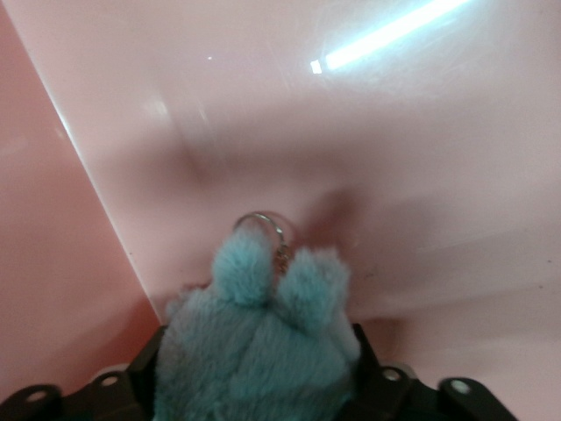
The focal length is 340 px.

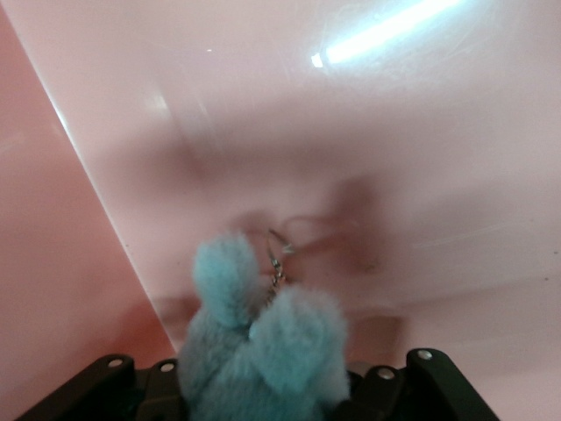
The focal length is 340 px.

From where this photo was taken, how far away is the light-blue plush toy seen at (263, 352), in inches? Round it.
Around 4 inches.
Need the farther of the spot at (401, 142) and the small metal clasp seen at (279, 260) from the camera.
The small metal clasp seen at (279, 260).
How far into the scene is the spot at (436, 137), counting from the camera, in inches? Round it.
Around 5 inches.
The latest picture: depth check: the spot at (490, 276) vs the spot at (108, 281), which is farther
The spot at (108, 281).
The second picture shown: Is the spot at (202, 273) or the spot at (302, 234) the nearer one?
The spot at (202, 273).
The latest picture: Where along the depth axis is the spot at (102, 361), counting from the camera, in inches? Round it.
Around 4 inches.
